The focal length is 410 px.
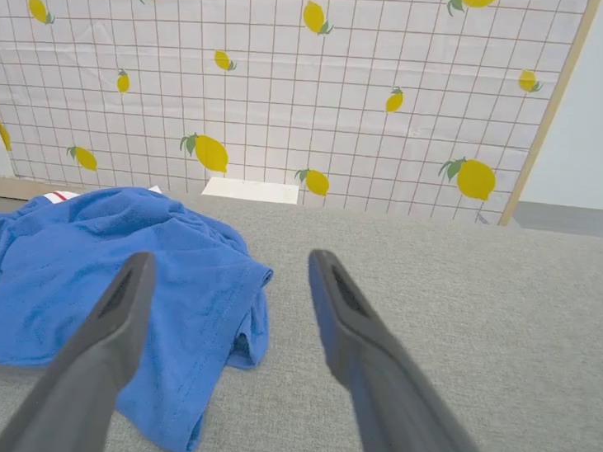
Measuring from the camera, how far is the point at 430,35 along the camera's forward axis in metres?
0.82

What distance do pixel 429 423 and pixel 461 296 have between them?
300mm

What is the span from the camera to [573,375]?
289 mm

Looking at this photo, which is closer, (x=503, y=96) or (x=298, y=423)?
(x=298, y=423)

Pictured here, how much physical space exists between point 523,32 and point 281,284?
754mm

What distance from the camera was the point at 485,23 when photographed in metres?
0.81

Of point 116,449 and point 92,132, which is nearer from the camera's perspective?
point 116,449

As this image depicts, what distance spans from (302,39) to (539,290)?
65.3 centimetres

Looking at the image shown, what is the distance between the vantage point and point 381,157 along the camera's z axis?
95.4 cm

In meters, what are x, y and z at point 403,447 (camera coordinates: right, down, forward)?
(0.016, 0.034, 0.065)

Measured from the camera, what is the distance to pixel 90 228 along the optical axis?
321 millimetres

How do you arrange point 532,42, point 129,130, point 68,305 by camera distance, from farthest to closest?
point 129,130 → point 532,42 → point 68,305

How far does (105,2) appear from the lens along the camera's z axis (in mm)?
780

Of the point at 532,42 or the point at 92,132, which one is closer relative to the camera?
the point at 532,42

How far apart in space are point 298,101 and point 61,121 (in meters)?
0.59

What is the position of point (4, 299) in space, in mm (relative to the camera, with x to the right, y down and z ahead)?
(-189, 47, 223)

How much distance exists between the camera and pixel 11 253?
0.28m

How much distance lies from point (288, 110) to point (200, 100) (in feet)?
0.66

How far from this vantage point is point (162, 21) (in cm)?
80.1

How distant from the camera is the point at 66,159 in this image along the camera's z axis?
3.213 ft

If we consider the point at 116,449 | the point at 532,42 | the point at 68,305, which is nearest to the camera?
the point at 116,449

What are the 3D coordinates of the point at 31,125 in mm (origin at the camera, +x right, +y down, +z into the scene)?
(-693, -266, 929)

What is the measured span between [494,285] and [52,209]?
38.9cm
